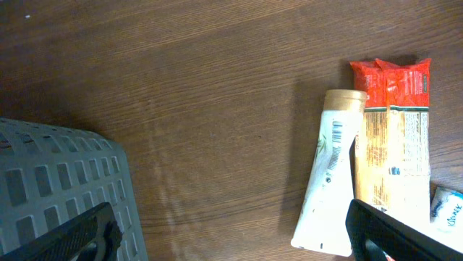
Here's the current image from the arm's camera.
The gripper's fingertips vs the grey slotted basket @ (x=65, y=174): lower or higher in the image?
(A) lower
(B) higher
A
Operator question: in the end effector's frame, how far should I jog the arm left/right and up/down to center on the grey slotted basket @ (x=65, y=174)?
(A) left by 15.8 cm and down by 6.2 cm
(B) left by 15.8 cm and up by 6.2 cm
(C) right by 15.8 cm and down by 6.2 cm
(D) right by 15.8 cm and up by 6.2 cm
A
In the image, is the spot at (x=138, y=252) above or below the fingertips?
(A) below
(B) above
A
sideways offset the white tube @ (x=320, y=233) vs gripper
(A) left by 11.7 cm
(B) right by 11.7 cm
B
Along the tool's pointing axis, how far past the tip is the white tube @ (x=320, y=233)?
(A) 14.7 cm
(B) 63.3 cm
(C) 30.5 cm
A
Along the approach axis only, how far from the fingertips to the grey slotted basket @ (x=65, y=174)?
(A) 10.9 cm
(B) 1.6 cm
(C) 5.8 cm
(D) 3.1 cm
A
